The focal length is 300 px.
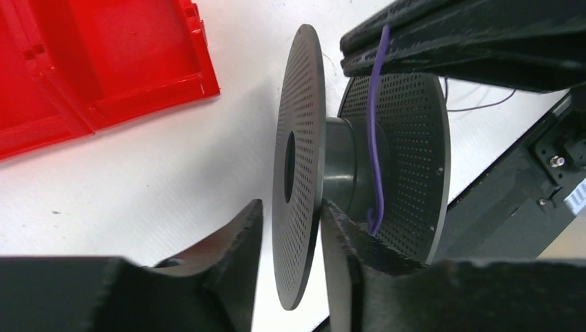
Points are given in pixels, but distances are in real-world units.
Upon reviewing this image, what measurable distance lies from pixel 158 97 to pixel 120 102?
0.031m

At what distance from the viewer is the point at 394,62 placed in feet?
0.324

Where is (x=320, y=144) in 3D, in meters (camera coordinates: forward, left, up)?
(0.136, -0.010, 0.011)

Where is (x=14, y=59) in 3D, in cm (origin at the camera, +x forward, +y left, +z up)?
(27.9, 26.6, 10.3)

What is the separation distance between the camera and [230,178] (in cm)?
31.9

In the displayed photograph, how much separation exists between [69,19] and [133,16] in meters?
0.054

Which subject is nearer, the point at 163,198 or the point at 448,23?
the point at 448,23

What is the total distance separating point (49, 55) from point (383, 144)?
9.96 inches

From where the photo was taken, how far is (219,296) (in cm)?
6.4

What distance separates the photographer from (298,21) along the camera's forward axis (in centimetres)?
33.0

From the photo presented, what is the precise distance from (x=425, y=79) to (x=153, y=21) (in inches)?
10.57

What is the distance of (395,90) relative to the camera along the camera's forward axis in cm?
21.9

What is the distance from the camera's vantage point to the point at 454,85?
364 millimetres

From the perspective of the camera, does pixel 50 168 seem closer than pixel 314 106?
No

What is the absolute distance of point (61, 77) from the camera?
22.2 centimetres

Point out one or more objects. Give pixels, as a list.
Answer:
- purple cable [373, 131]

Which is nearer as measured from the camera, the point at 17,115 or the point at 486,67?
the point at 486,67

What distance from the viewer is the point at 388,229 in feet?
0.692
